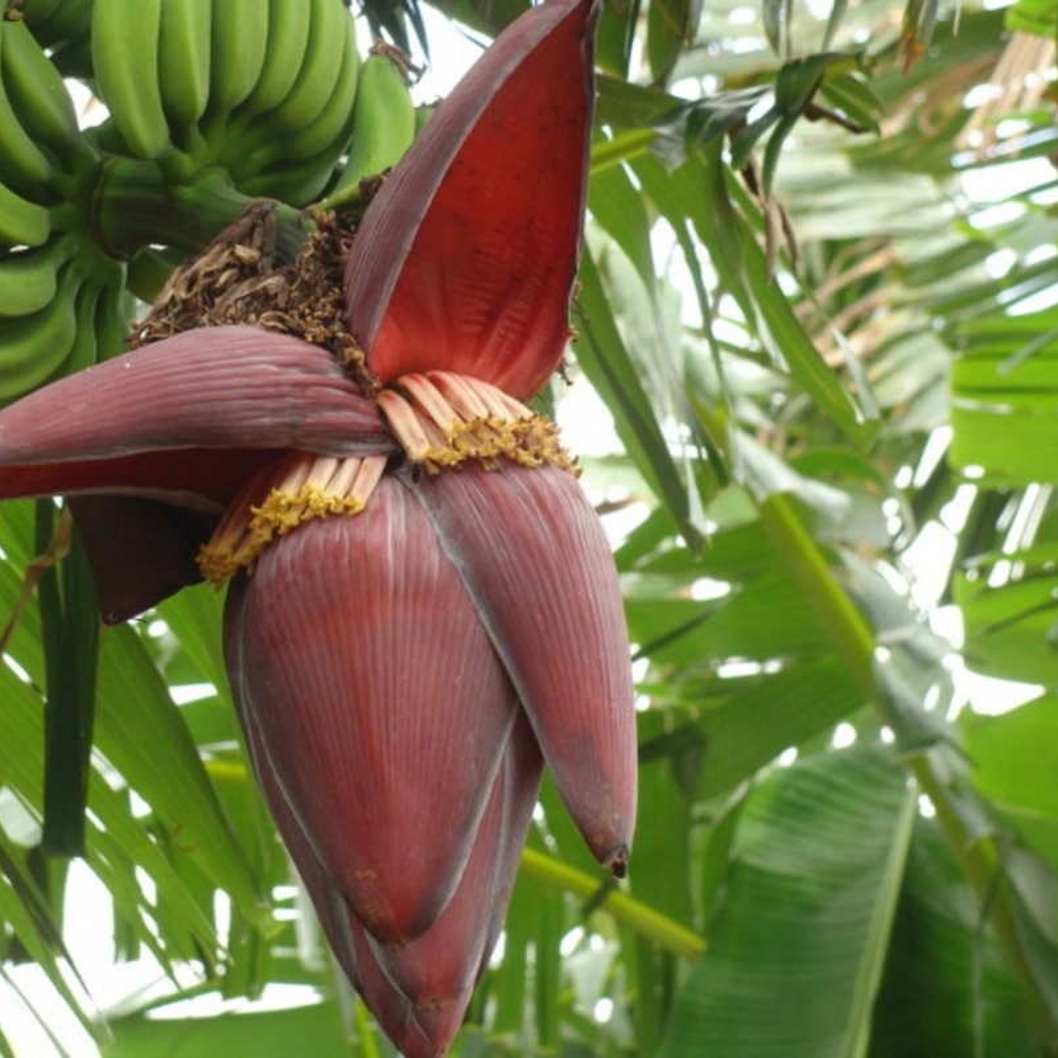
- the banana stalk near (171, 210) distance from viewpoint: 1.234 m.
